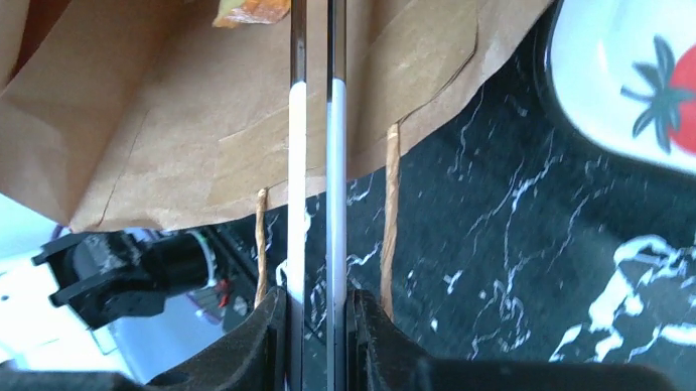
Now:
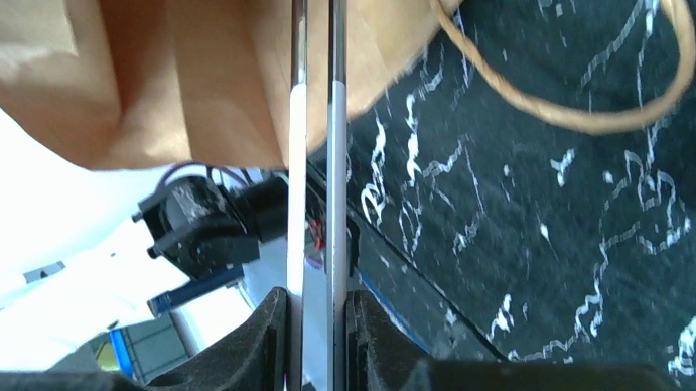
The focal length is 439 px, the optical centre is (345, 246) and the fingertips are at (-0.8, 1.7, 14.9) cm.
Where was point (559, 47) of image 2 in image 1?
[458, 200]
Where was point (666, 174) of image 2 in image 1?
[518, 300]
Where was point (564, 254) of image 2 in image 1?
[447, 343]
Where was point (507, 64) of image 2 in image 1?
[419, 200]
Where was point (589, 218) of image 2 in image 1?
[467, 320]
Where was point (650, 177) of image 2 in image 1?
[508, 300]
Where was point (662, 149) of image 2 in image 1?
[517, 284]
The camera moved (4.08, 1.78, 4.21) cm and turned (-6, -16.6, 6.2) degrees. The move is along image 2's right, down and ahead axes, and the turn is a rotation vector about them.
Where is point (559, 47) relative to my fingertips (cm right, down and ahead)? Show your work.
In image 1: (458, 200)
Lens distortion: small
With the camera's turn undone = (458, 200) rotated by (6, 16.6, -6.2) degrees = (603, 122)
Parallax in y = 122 - 47 = 75 px
Pixels from centre = 122 - 246 = -124 px
Depth = (focal length * move down - pixels from centre * move ahead) / parallax = (439 * 1.78 - (-124) * 4.21) / 75 = (781.42 - (-522.04)) / 75 = 1303.46 / 75 = 17.4 cm
Right of the camera = (x - centre x) * depth / focal length = (559 - 345) * 17.4 / 439 = 8.5 cm
Down from the camera = (y - centre y) * depth / focal length = (47 - 246) * 17.4 / 439 = -7.9 cm
Offset = (right, down, depth) - fingertips = (8.5, -7.9, 17.4) - (-0.8, 1.7, 14.9) = (9.3, -9.6, 2.5) cm
Between the fingers? no
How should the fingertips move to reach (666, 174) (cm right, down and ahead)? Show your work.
In image 1: (518, 300)
Lens distortion: small
With the camera's turn undone = (518, 300) rotated by (6, 16.6, -6.2) degrees = (691, 229)
Parallax in y = 229 - 174 = 55 px
Pixels from centre = 229 - 246 = -17 px
Depth = (focal length * move down - pixels from centre * move ahead) / parallax = (439 * 1.78 - (-17) * 4.21) / 55 = (781.42 - (-71.57)) / 55 = 852.99 / 55 = 15.5 cm
Right of the camera: about 11.5 cm
Down from the camera: about -2.6 cm
Offset = (right, down, depth) - fingertips = (11.5, -2.6, 15.5) - (-0.8, 1.7, 14.9) = (12.3, -4.3, 0.6) cm
Between the fingers? no
